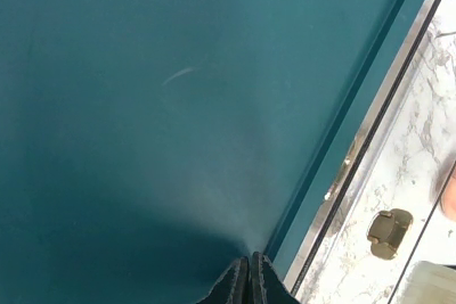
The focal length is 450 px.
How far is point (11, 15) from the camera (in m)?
0.109
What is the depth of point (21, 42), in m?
0.111
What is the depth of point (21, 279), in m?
0.121
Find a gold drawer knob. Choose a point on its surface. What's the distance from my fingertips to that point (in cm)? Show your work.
Where the fingertips would meet: pixel (246, 264), depth ≈ 14.9 cm
Gold drawer knob: pixel (390, 232), depth ≈ 31.7 cm
Ahead = object depth - fingertip depth = 31.7 - 14.9 = 16.8 cm
Right of the fingertips ≈ 10.0 cm
Down from the fingertips ≈ -0.1 cm
Distance = √(ahead² + right² + down²) = √(16.8² + 10.0² + (-0.1)²) = 19.6 cm
